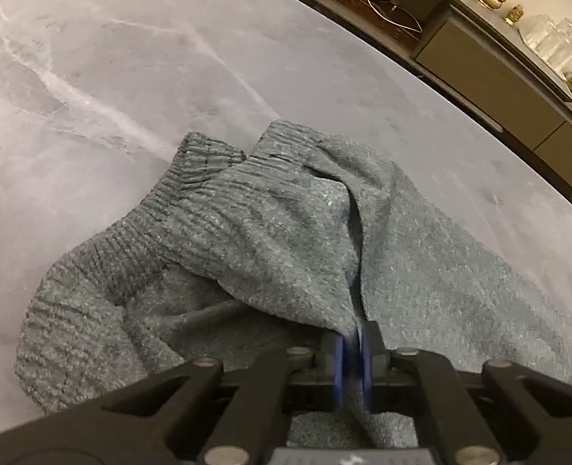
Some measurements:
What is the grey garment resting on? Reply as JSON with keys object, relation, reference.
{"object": "grey garment", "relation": "on", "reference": "marble-patterned surface"}
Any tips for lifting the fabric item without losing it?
Pinch a thick fold firmly and lift slowly so the soft cloth doesn't slip out.
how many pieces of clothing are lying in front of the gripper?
just one
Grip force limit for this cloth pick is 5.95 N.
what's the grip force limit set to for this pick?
The grip force limit is 5.95 N.
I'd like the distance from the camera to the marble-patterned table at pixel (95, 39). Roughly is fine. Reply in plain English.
I'd estimate 11 in.
